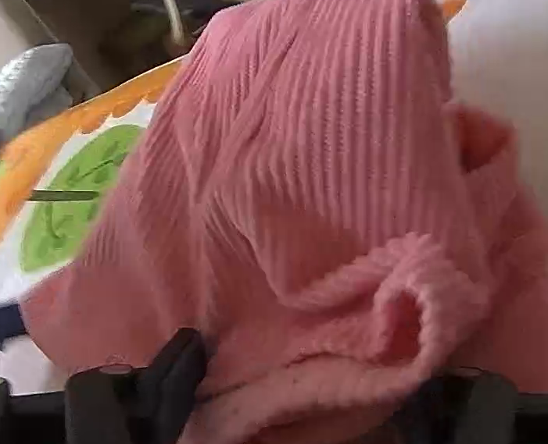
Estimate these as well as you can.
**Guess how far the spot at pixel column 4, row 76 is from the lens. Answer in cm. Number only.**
121

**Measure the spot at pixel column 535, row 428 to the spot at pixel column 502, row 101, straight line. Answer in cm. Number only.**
18

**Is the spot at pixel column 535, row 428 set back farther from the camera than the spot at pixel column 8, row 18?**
no

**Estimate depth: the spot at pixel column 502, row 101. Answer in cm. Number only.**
23

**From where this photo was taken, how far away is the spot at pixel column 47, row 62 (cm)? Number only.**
123

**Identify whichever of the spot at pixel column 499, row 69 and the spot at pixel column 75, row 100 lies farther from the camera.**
spot at pixel column 75, row 100

